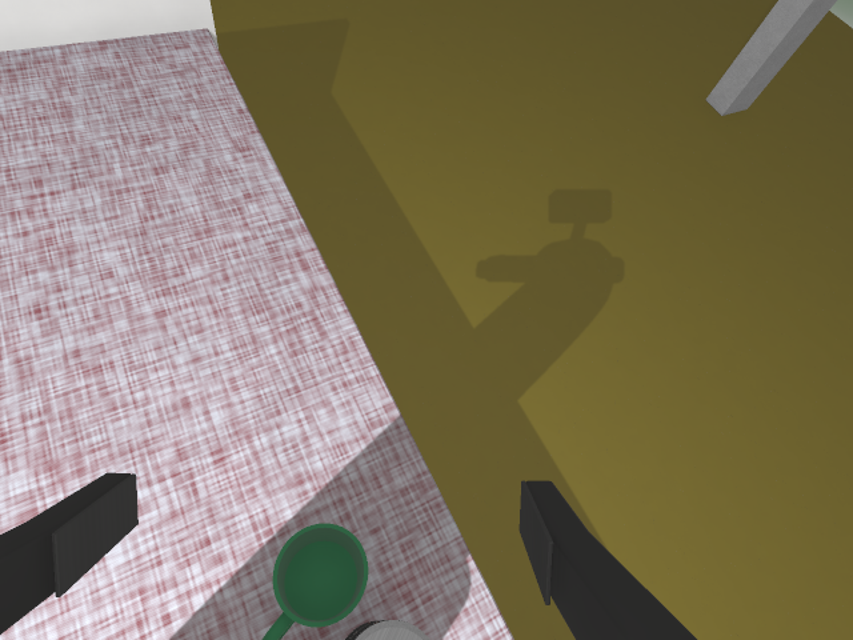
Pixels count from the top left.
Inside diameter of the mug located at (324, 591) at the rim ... 65 mm
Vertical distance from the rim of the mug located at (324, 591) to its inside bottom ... 67 mm
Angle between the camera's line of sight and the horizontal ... 58°
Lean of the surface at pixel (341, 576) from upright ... 90°
